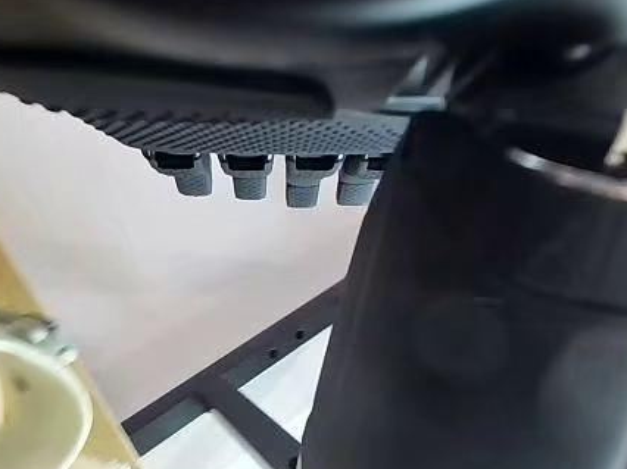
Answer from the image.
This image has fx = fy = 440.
How far do you reckon the point at (208,116) is from the point at (222,138) in metres?
0.020 m
Depth of the point at (222,138) from the viewer in metres?
0.085 m
What's the z-distance of the point at (356,5) from the camera in metres?
0.046 m
I need the actual distance from the point at (340,124) to the point at (236,43), not the on-screen one. Use metres.
0.020 m
